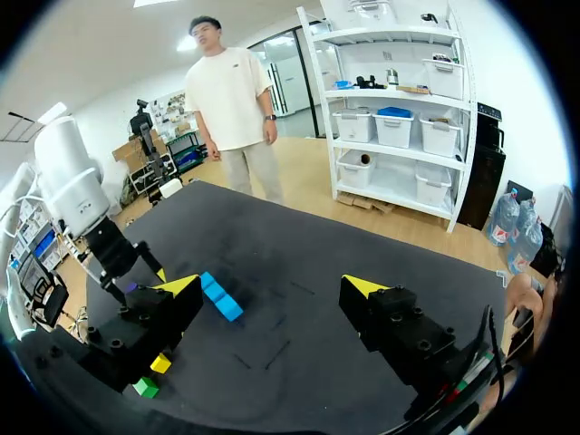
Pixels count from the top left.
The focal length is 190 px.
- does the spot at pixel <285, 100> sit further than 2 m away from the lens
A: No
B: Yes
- B
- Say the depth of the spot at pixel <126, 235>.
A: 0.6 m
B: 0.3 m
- A
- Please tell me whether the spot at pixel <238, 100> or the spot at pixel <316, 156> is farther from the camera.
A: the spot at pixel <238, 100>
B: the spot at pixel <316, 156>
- B
